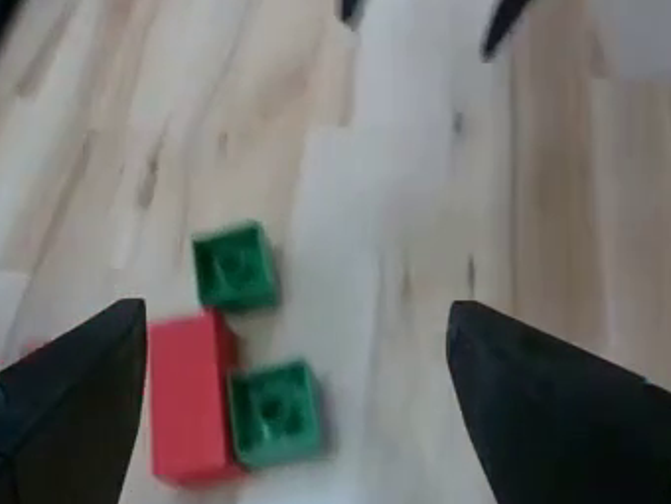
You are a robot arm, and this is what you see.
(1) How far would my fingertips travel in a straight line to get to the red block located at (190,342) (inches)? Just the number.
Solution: 5.9
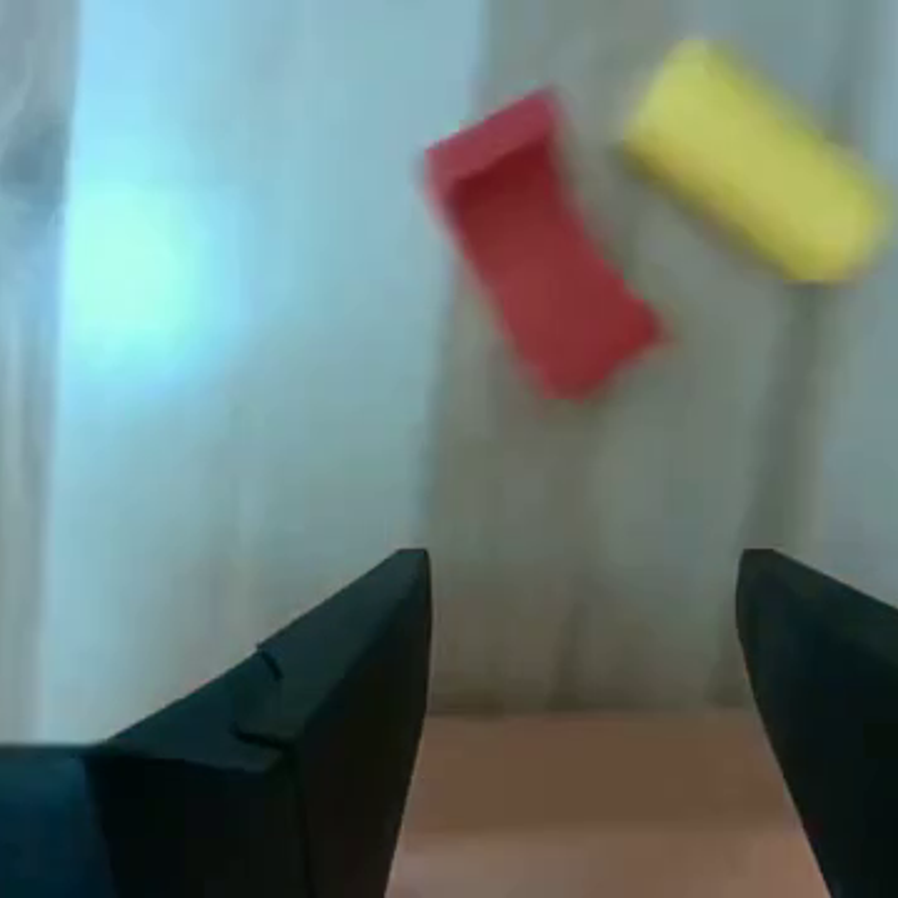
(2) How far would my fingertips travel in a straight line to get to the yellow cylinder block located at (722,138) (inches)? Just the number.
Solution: 4.5
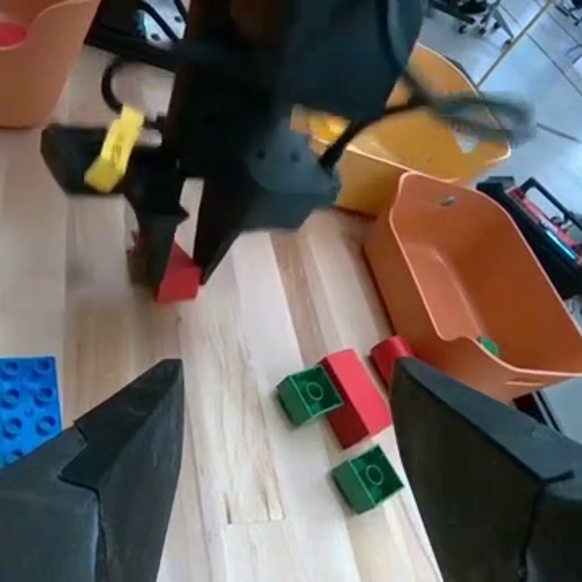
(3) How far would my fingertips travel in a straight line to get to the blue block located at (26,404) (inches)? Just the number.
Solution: 8.0
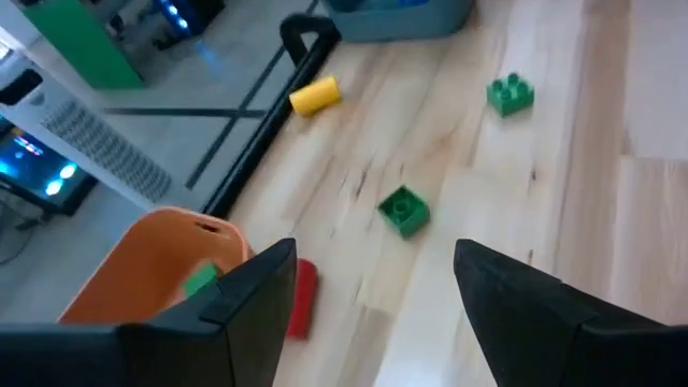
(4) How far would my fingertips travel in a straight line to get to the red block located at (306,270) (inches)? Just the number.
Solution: 7.6
